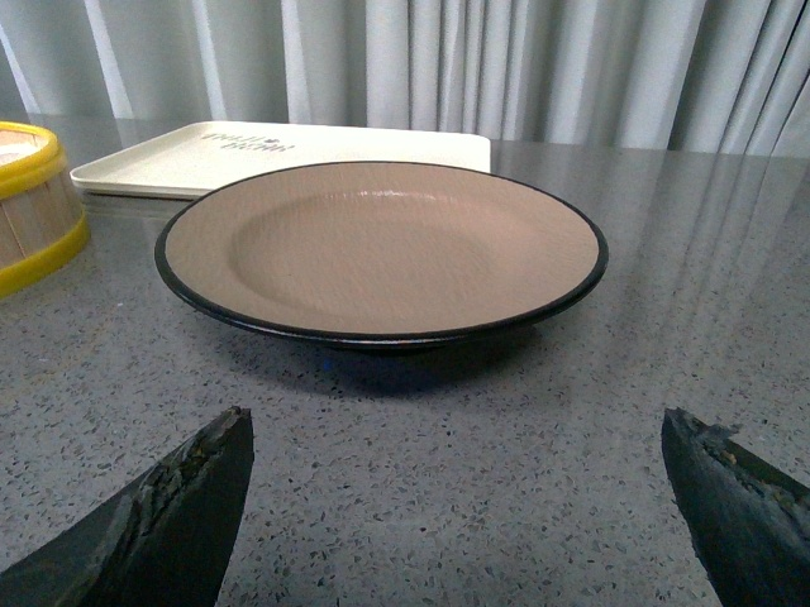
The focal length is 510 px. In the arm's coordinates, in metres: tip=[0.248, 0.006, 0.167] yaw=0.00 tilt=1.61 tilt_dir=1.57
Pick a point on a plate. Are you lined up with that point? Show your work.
Plate: at (381, 247)
Spot straight below the gripper: below the image
Gap right in the image ≈ -0.023 m
Gap up in the image ≈ 0.209 m
Image right, in the arm's axes = (cos(yaw), sin(yaw)) = (cos(0.00), sin(0.00)) = (1.000, 0.000)
Image up, in the arm's axes = (-sin(yaw), cos(yaw)) = (0.000, 1.000)
Move = gap right × image right + gap up × image up = -0.023 × (1.000, 0.000) + 0.209 × (0.000, 1.000) = (-0.023, 0.209) m
New position = tip + move = (0.248, 0.006) + (-0.023, 0.209) = (0.225, 0.215) m
Distance to move = √((-0.023)² + 0.209²) = 0.210 m
Lined up (within 0.02 m)? 0.210 ≥ 0.02, so no
